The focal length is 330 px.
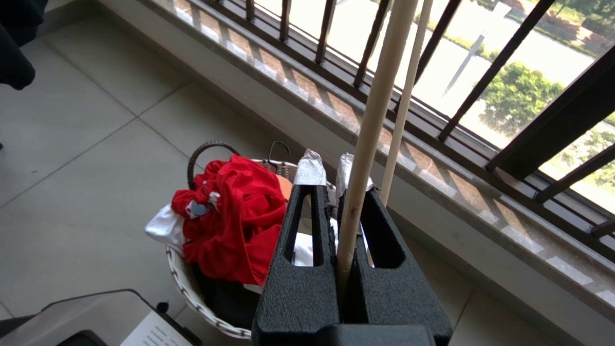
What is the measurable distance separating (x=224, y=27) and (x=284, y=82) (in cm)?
28.6

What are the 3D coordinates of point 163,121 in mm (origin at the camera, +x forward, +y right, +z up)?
(1159, -501, 181)

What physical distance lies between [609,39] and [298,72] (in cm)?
66.0

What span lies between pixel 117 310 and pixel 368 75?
0.77 meters

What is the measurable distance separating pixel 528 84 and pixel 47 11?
5.263ft

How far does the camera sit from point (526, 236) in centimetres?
76.8

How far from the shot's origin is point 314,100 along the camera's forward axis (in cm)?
91.5

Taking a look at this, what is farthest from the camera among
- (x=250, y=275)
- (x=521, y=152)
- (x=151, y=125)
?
(x=151, y=125)

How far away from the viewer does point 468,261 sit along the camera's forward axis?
922 millimetres

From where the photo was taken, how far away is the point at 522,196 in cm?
76.8

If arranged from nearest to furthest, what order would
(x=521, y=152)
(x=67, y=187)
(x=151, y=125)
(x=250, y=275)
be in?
(x=250, y=275) < (x=521, y=152) < (x=67, y=187) < (x=151, y=125)

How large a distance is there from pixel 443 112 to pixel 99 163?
1.03 meters

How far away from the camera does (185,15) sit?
1.04 m

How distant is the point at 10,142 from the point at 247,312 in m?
1.02

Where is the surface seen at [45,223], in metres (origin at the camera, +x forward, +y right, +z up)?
(0.928, -0.741, -0.144)

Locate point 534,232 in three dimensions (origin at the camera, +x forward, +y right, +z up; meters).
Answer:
(0.776, 0.527, -0.139)

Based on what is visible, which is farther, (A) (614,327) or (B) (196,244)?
(A) (614,327)

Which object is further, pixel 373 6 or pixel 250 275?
pixel 373 6

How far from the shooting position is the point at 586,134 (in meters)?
0.67

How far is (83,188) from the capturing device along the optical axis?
0.99 metres

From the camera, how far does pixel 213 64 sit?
1.08 meters

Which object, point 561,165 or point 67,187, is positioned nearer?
point 561,165

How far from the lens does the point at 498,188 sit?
79.0cm
